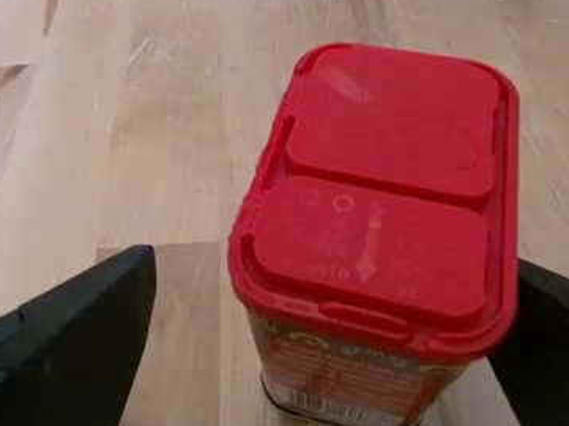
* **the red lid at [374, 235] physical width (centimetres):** 4.5
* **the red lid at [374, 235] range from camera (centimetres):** 8.1
